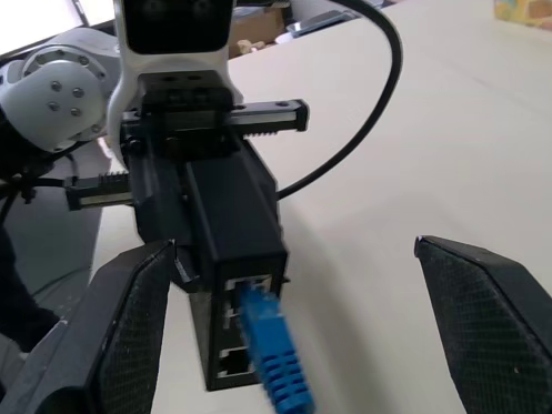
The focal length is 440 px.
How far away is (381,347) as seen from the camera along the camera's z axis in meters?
0.232

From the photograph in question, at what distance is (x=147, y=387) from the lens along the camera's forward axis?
0.251 ft

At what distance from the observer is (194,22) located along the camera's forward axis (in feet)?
0.516

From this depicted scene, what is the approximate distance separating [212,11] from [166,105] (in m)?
0.037

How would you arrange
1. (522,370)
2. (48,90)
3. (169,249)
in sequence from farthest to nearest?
(48,90) > (169,249) > (522,370)

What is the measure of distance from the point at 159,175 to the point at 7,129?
0.147 metres

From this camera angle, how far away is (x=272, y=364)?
0.356ft

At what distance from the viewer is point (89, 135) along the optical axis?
258mm

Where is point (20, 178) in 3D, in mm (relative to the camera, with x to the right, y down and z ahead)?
(-158, -18, 262)

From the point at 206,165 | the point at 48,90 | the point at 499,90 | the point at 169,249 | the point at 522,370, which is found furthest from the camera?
the point at 499,90

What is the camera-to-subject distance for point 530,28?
49.0 centimetres

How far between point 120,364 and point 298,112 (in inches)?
5.80

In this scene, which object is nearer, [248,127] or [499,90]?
[248,127]

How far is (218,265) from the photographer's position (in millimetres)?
114

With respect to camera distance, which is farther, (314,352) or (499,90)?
(499,90)

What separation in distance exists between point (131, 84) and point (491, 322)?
0.154 metres

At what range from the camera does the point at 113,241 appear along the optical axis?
0.381 meters

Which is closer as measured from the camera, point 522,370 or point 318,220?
point 522,370

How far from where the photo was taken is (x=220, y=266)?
11.4 centimetres

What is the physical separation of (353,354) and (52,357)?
196 mm

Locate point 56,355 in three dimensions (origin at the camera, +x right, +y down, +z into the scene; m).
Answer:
(-0.031, 0.021, 0.060)

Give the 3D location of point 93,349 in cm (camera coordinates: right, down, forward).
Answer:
(-2.6, 2.0, 6.0)

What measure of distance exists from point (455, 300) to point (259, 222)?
0.058 metres
